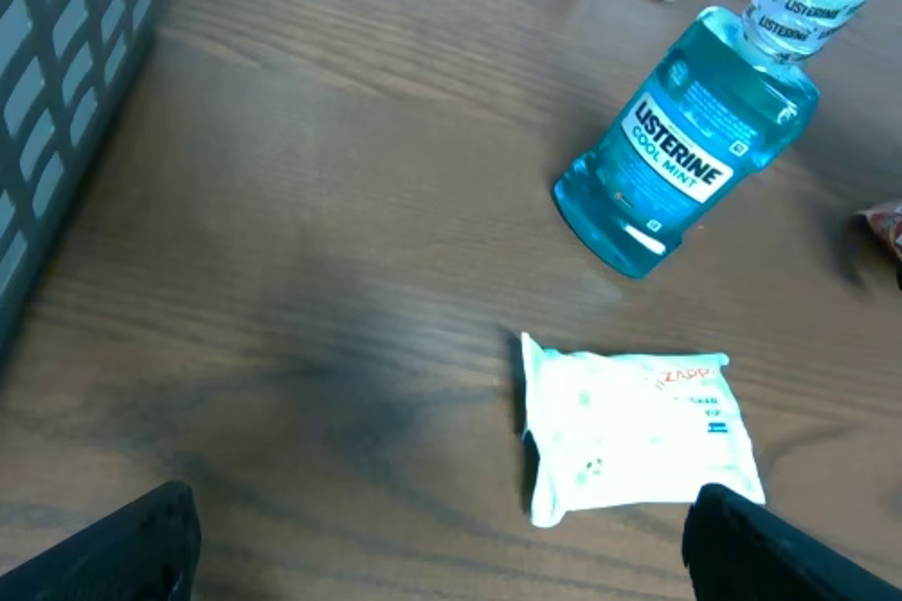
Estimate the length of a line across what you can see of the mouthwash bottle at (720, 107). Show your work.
True span ~ 6.6 cm
Endpoints: (662, 58), (776, 155)
Apparent span = sqrt((776 - 662)**2 + (155 - 58)**2) = 150 px
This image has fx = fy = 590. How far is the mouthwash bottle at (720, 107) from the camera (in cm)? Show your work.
Depth = focal length * true span / apparent span = 590 * 6.6 / 150 = 26.0 cm
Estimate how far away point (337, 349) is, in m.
0.275
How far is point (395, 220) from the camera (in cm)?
31.7
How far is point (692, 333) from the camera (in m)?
0.338
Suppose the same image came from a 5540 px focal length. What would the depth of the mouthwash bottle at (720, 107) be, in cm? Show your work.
Depth = focal length * true span / apparent span = 5540 * 6.6 / 150 = 243.8 cm
